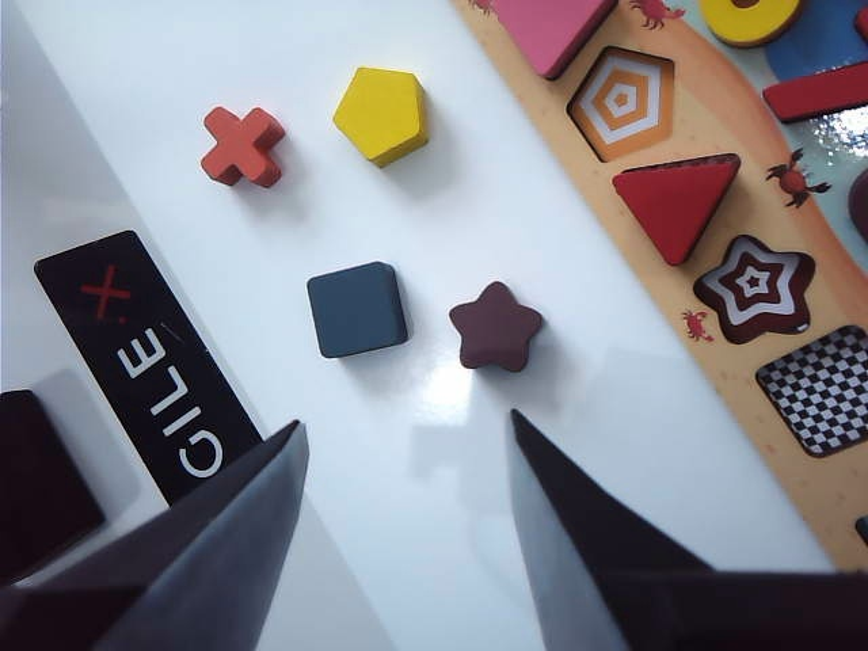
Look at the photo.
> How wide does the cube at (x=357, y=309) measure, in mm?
36 mm
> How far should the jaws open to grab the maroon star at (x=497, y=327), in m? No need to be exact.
0.03 m
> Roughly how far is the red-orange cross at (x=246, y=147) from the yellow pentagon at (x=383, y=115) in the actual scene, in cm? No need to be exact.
6 cm
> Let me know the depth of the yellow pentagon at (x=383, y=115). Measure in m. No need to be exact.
0.24 m
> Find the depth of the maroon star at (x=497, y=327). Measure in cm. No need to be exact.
23 cm
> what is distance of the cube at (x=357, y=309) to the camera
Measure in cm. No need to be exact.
24 cm
